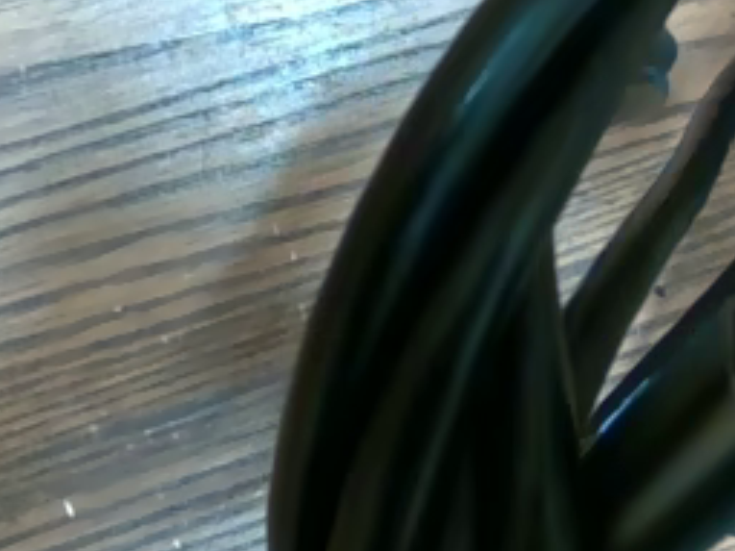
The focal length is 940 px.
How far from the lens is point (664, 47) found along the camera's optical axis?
173 millimetres

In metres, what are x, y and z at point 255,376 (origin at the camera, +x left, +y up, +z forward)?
(0.020, -0.018, 0.169)

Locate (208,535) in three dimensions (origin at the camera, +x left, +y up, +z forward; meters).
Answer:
(0.029, -0.047, 0.169)

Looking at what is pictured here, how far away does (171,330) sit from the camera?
166 millimetres

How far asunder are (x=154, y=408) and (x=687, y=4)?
122 millimetres

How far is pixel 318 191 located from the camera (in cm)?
16.8

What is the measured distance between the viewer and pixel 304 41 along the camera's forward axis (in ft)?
0.546

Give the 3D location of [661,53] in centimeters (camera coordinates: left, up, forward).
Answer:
(-5.4, 4.1, 17.4)

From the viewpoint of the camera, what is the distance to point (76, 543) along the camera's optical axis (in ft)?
0.544

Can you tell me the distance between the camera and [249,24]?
0.165m

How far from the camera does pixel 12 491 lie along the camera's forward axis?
0.164 metres

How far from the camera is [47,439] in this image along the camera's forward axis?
0.164m

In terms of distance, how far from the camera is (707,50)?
0.580 feet

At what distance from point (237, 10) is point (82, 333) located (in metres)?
0.061
